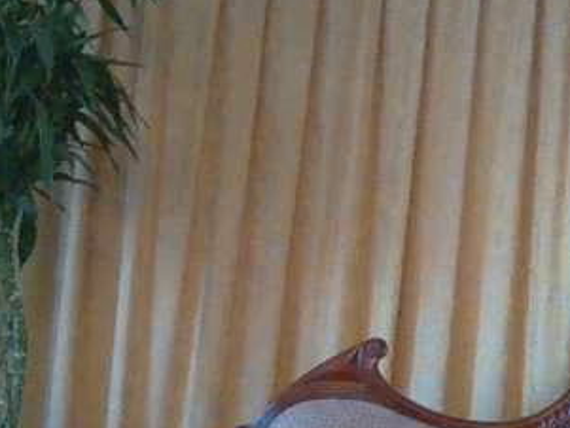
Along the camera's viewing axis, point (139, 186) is 2536 mm out.
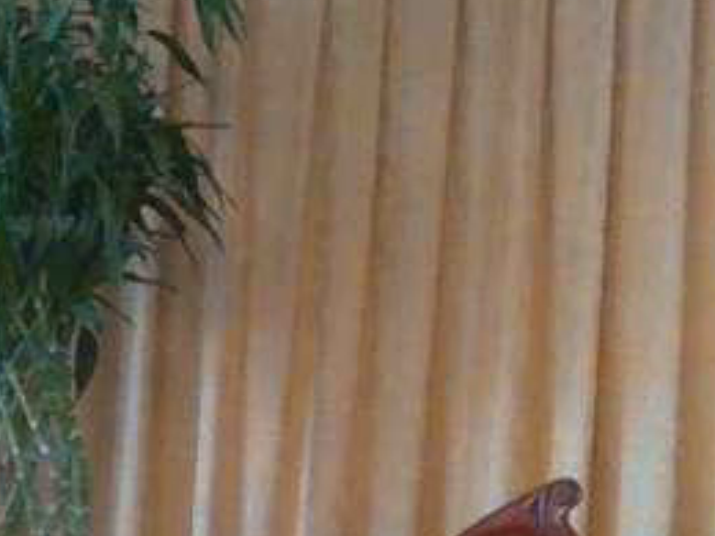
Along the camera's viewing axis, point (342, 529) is 2535 mm out.
